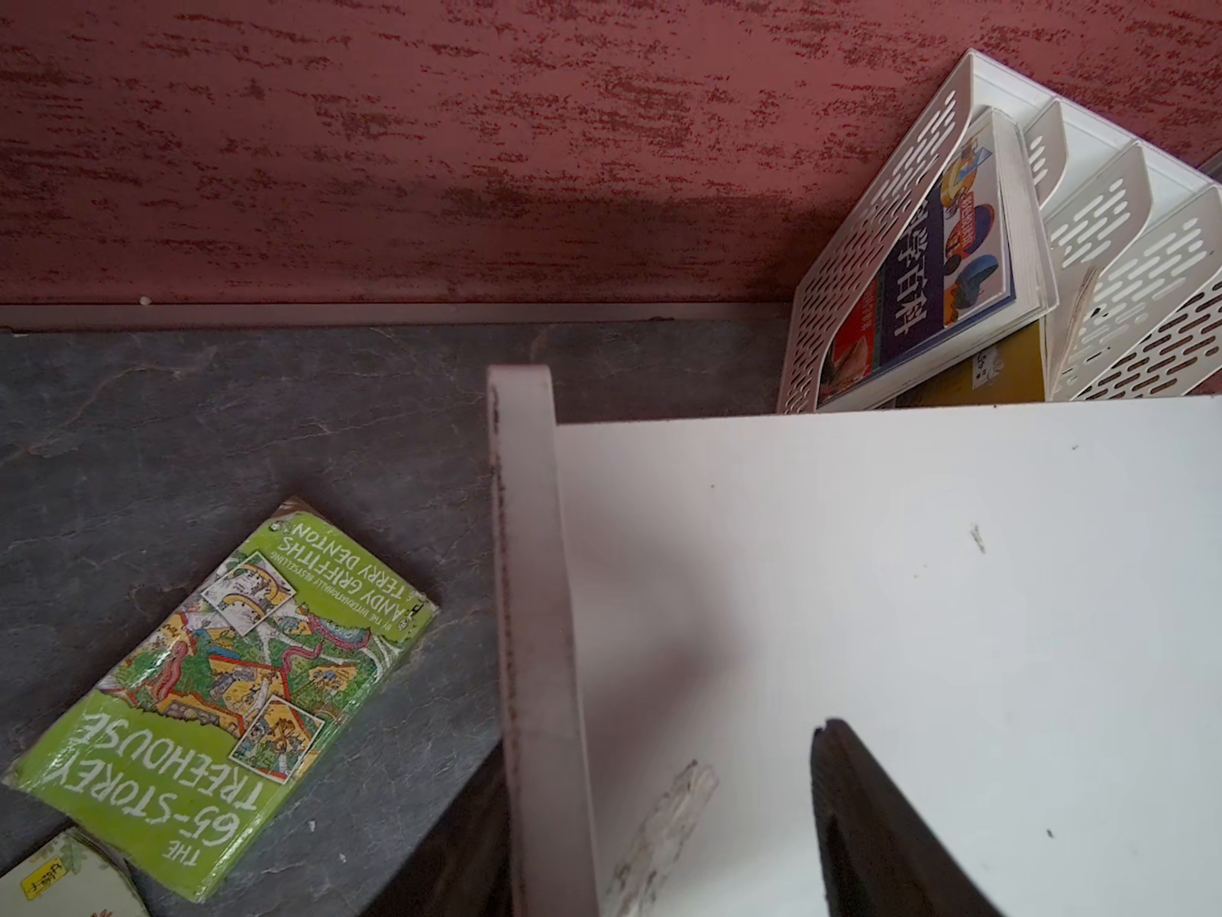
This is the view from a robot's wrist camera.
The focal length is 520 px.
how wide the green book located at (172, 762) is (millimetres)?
127
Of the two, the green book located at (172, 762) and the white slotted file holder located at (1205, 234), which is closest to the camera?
green book
